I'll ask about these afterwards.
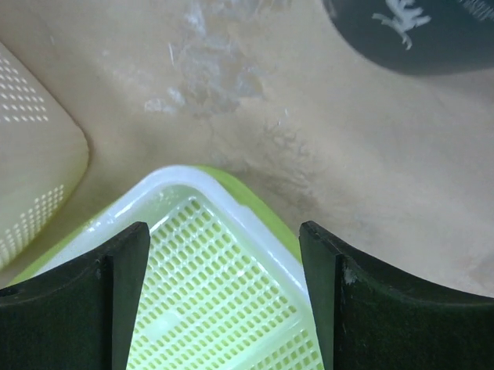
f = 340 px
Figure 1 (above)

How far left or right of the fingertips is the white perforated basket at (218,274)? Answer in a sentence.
The TCP must translate sideways to align with the white perforated basket at (218,274), by 0.008m to the left.
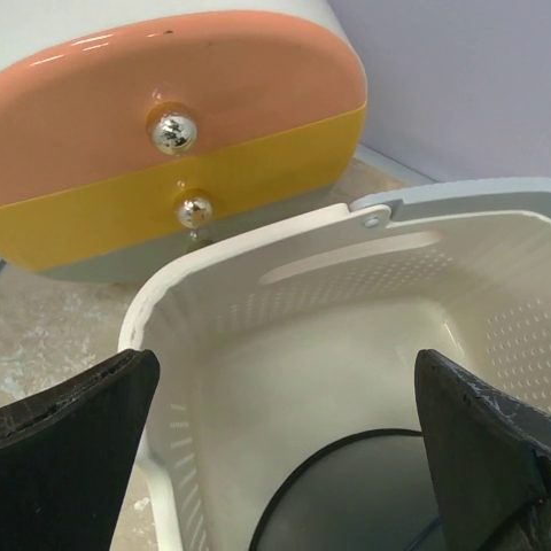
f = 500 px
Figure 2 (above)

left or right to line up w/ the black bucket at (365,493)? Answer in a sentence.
For alignment with the black bucket at (365,493), the direction of travel is right.
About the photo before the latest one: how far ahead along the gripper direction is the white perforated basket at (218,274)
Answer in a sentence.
Along the gripper's pointing direction, the white perforated basket at (218,274) lies ahead of the fingertips by 0.080m.
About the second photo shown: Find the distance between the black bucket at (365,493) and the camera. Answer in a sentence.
From where the picture was taken, the black bucket at (365,493) is about 0.372m away.
